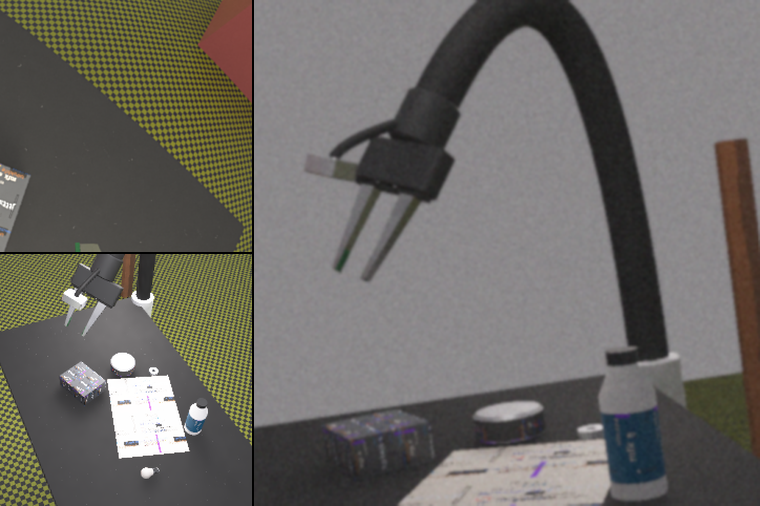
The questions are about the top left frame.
How much further from the camera does the spot at <34, 13> appear to be than the spot at <28, 218>?
0.953 m
Give the depth of the spot at <8, 103> relative to the camera.
0.329 m
Which is closer to where the photo was taken from, the spot at <69, 251> or the spot at <144, 79>?
The spot at <69, 251>
